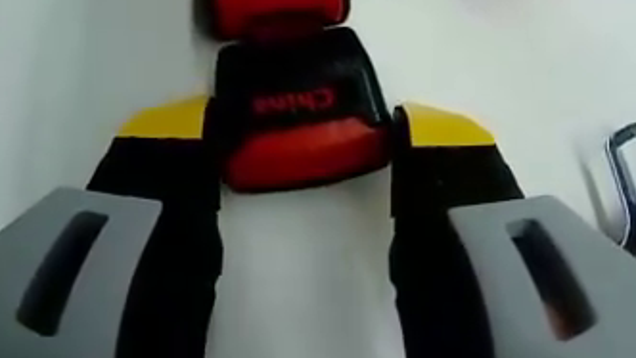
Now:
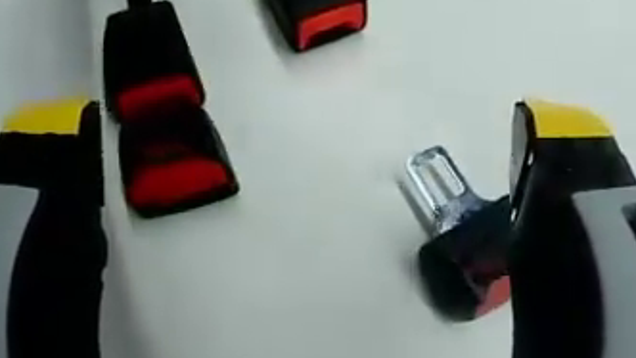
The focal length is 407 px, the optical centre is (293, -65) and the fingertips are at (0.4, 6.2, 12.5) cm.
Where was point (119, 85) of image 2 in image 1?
out of view
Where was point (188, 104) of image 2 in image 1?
[325, 24]
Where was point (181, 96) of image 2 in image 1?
[314, 10]
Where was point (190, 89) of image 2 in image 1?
out of view
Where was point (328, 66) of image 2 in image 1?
out of view
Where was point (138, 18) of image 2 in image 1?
out of view
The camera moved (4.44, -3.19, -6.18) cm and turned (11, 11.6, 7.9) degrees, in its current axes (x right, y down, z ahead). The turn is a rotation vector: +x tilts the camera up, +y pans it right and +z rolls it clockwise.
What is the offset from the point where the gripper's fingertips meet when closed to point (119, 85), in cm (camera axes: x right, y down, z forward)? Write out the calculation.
Match in image 1: out of view, so can't triangulate
Depth by eye ≈ 18.8 cm
Right of the camera ≈ -9.0 cm
Down from the camera ≈ 7.8 cm
Offset = (right, down, depth) - fingertips = (-9.0, 7.8, 18.8) - (0.4, 6.2, 12.5) = (-9.4, 1.6, 6.3) cm
Is that point where the fingertips would close? no
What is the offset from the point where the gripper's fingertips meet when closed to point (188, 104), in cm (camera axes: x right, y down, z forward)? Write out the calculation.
Match in image 1: (325, 24)
Lens distortion: too large to triangulate
Depth by eye ≈ 18.8 cm
Right of the camera ≈ -5.3 cm
Down from the camera ≈ 8.6 cm
Offset = (right, down, depth) - fingertips = (-5.3, 8.6, 18.8) - (0.4, 6.2, 12.5) = (-5.7, 2.4, 6.3) cm
Is that point where the fingertips would close? no
